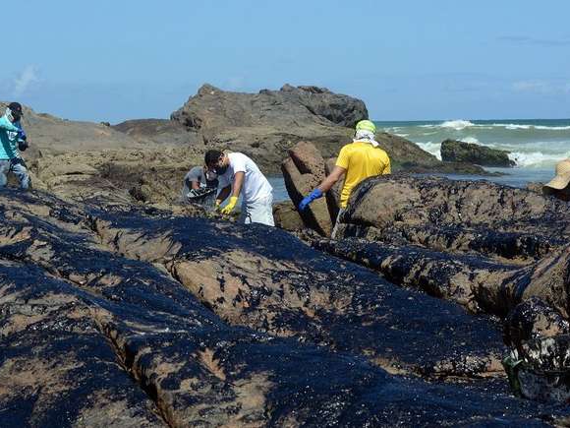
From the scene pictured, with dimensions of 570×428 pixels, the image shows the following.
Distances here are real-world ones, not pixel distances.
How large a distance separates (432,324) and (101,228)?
2692mm

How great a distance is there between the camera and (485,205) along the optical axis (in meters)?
8.20

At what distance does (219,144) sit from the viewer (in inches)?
1601

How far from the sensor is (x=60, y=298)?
4664 millimetres

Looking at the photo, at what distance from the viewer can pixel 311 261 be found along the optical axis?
247 inches

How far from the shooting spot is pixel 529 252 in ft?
21.8

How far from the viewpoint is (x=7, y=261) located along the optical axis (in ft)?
18.8

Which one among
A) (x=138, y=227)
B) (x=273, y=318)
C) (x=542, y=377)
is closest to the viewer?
(x=542, y=377)

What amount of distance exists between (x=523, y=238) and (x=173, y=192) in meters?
17.3

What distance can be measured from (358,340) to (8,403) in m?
2.20

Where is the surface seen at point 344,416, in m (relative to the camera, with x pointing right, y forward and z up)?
(0.24, 3.66, -0.80)

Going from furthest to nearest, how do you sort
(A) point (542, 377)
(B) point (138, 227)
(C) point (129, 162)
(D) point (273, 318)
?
(C) point (129, 162)
(B) point (138, 227)
(D) point (273, 318)
(A) point (542, 377)

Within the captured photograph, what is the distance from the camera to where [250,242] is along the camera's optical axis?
21.1 ft

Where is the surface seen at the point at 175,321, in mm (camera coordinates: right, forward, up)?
(-572, 4796, -560)

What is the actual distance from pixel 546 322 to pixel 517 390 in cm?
69

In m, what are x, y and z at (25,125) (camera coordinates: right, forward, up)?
(-10.33, 36.30, 3.52)

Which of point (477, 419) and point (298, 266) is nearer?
point (477, 419)

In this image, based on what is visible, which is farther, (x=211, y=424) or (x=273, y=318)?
(x=273, y=318)

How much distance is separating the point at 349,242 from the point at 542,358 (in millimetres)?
2851

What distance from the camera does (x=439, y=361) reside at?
16.7 ft

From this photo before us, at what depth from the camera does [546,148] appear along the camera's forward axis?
53.8 m

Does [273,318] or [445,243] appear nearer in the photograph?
[273,318]

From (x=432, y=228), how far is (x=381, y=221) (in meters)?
0.99
